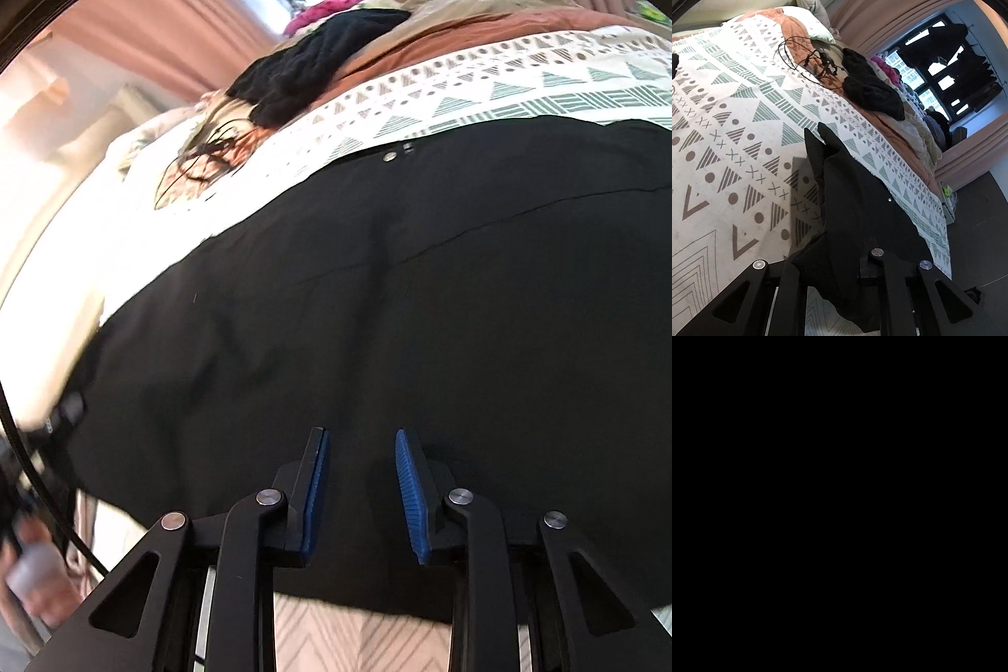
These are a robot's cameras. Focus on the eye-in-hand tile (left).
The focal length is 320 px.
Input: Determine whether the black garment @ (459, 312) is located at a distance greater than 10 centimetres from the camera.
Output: Yes.
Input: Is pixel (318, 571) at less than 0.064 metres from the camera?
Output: No.
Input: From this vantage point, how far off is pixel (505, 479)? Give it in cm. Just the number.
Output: 11.7
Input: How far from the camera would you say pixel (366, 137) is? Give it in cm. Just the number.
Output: 39.4
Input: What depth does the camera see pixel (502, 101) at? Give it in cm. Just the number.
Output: 28.0
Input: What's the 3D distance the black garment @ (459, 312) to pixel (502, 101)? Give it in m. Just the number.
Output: 0.335
